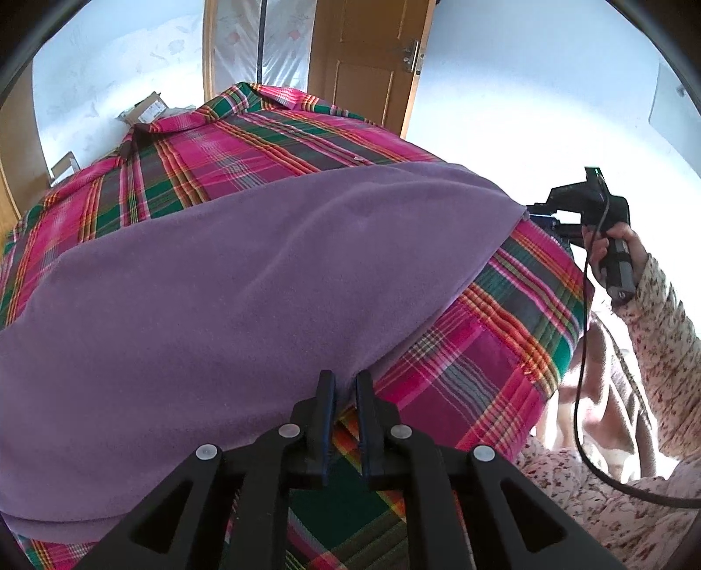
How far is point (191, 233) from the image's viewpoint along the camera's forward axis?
183mm

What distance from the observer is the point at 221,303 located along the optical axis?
0.498 ft

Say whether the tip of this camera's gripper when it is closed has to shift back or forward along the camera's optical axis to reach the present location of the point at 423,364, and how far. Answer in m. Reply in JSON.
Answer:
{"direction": "forward", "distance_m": 0.025}

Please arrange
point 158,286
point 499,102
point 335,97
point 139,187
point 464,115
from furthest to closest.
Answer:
point 335,97
point 464,115
point 499,102
point 139,187
point 158,286

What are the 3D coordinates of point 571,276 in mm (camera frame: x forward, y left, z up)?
(234, -264, 36)

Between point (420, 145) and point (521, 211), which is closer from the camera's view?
point (521, 211)

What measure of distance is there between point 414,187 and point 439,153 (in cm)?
147.6

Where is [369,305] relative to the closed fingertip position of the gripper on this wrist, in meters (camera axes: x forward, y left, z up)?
(0.035, -0.014, 0.036)

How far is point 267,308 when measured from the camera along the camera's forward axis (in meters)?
0.15

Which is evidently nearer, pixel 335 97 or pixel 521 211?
pixel 521 211

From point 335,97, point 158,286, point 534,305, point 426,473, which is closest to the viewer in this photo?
point 426,473

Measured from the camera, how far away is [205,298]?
0.15 metres

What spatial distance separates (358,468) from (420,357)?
0.08 meters

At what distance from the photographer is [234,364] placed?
5.16 inches

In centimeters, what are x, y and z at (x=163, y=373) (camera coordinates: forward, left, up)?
(12.0, 10.2, -3.6)

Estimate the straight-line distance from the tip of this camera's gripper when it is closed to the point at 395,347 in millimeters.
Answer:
38

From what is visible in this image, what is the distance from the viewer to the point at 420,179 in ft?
0.86

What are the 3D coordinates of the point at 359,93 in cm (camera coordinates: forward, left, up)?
(121.2, -7.4, 126.0)

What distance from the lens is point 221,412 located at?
11.7cm

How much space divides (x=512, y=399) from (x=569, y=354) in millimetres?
95

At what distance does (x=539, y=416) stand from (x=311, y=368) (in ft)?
0.53

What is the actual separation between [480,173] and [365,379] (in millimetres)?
1533

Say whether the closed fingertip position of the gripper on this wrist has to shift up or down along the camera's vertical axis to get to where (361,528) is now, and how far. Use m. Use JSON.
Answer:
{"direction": "down", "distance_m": 0.072}

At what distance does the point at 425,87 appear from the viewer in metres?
1.12

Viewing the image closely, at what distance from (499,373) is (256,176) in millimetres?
310

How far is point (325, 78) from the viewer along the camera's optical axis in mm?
1356

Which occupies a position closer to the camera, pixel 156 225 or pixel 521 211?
pixel 156 225
